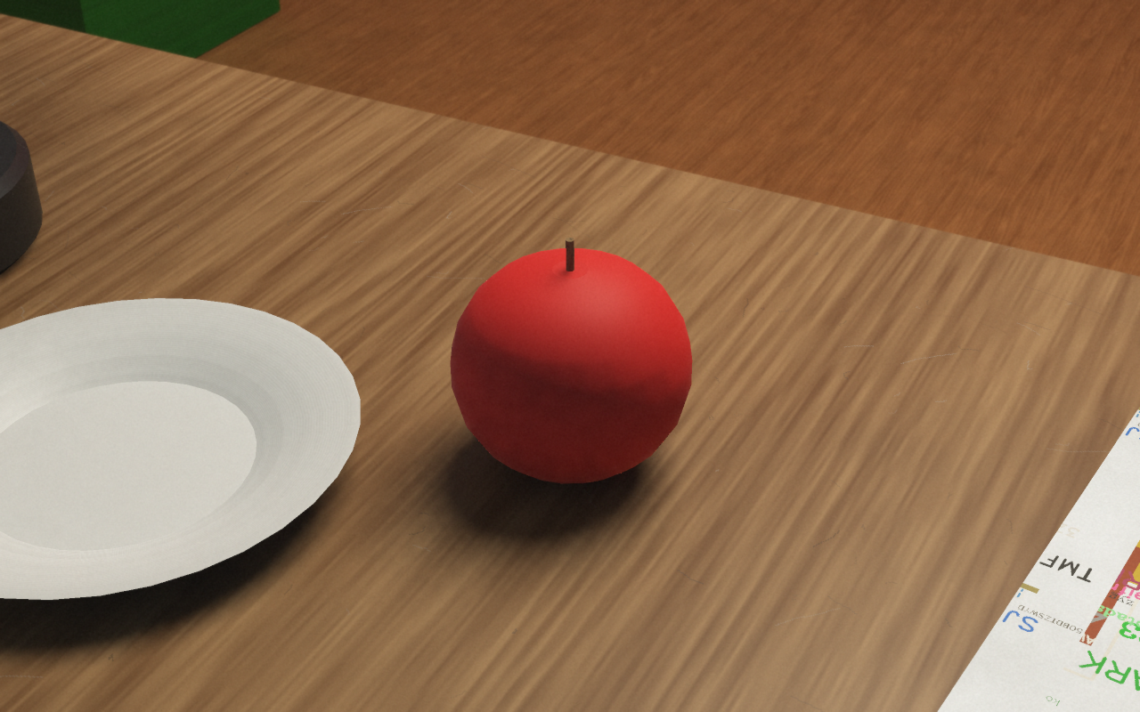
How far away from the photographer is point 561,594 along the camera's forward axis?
461mm

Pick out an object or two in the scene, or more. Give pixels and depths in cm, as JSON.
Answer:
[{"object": "plate", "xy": [158, 440], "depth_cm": 51.7}]

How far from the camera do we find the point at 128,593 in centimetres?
46.3

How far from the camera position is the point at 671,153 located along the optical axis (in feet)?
7.874

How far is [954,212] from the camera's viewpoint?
2241 mm

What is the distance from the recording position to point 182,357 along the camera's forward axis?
21.62 inches

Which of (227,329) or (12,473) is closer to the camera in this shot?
(12,473)

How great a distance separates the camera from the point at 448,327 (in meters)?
0.579

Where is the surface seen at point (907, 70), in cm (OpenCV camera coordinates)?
(55.6, -47.0, 264.2)

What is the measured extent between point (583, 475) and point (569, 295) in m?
0.055

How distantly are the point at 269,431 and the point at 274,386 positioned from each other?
0.020 m

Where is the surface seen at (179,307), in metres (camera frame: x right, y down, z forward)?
(-0.137, -0.017, 0.563)

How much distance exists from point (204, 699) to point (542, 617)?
0.095 meters

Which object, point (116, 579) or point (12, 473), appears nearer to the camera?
point (116, 579)

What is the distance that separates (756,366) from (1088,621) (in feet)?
0.519

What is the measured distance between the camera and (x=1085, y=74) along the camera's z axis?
2.623 m

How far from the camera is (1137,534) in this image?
46.6cm
